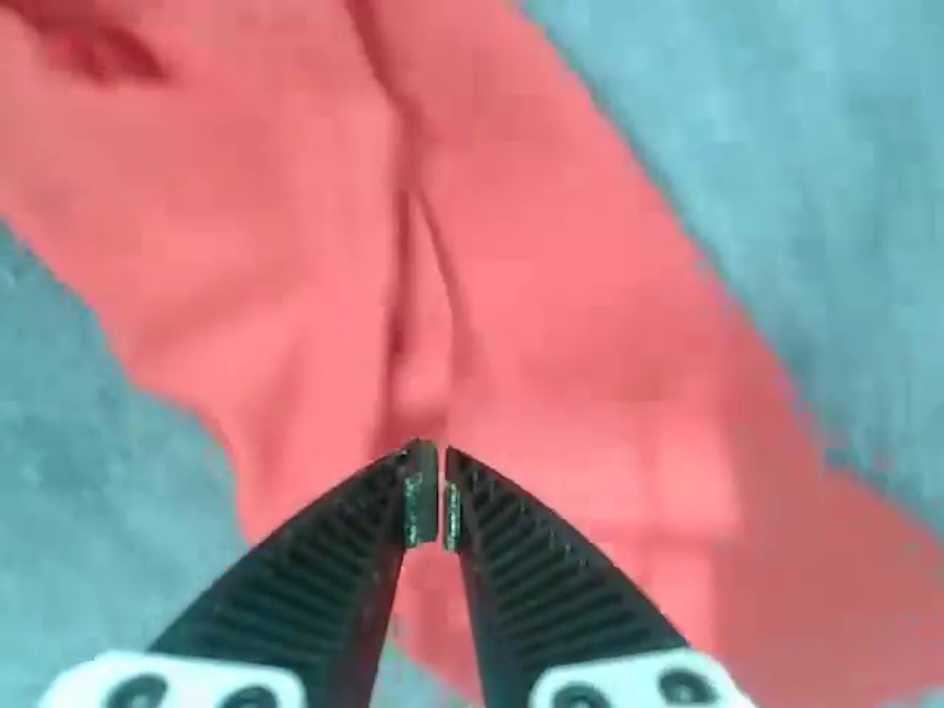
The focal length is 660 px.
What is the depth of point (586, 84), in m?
0.153
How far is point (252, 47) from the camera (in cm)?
14.8
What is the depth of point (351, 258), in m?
0.167
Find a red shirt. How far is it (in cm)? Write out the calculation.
Position in the image: (502, 282)
Opposite edges: (242, 521), (660, 196)
Apparent size = sqrt((660 - 242)**2 + (521 - 196)**2) = 529 px
Physical size ~ 14.8 cm
Distance = focal length * physical size / apparent size = 660 * 14.8 / 529 = 18.5 cm
